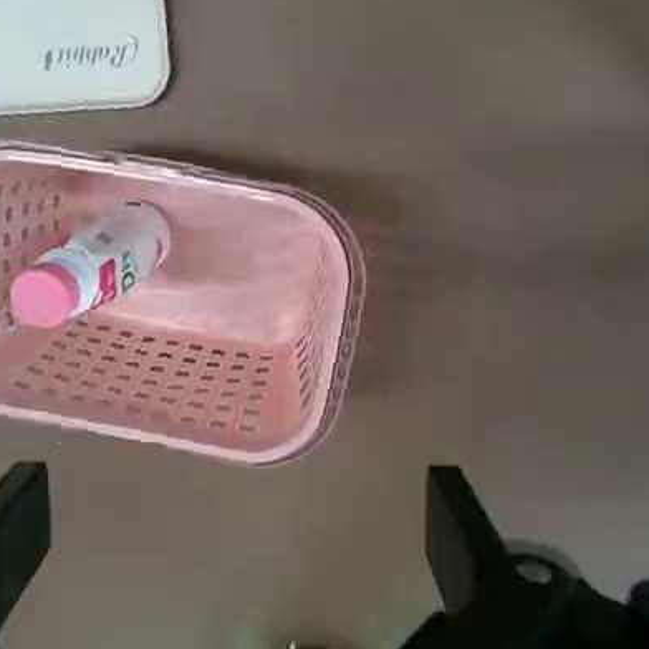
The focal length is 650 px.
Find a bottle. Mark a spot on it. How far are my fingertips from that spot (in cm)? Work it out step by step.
Where the fingertips would meet: pixel (241, 474), depth ≈ 15.6 cm
Bottle: pixel (113, 252), depth ≈ 45.5 cm
Ahead = object depth − fingertip depth = 45.5 − 15.6 = 29.9 cm
Right of the fingertips ≈ -10.7 cm
Down from the fingertips ≈ -6.0 cm
Straight-line distance = √(ahead² + right² + down²) = √(29.9² + (-10.7)² + (-6.0)²) = 32.3 cm
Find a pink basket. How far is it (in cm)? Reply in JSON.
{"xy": [224, 356], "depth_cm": 58.2}
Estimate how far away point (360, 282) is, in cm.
41.2
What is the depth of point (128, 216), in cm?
52.5
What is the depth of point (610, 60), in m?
0.523
